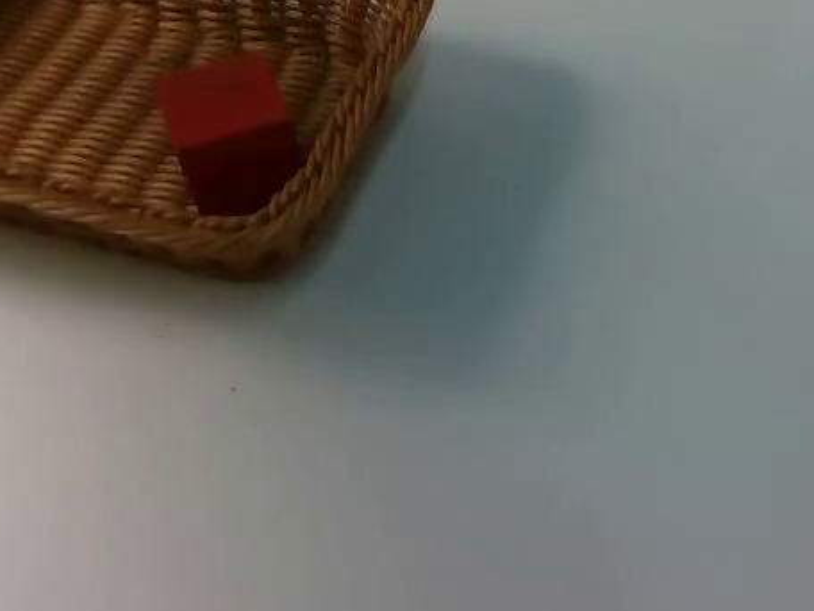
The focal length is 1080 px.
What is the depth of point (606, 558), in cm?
40.3
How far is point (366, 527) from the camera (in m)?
0.413
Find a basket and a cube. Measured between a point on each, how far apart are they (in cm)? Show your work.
Basket: at (391, 9), depth ≈ 52.4 cm
Cube: at (229, 124), depth ≈ 47.9 cm
Gap across the image ≈ 8.9 cm
Depth gap = 52.4 − 47.9 = 4.5 cm
Total distance = √(gap across the image² + depth gap²) = √(8.9² + 4.5²) = 10.0 cm
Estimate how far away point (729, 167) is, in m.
0.526
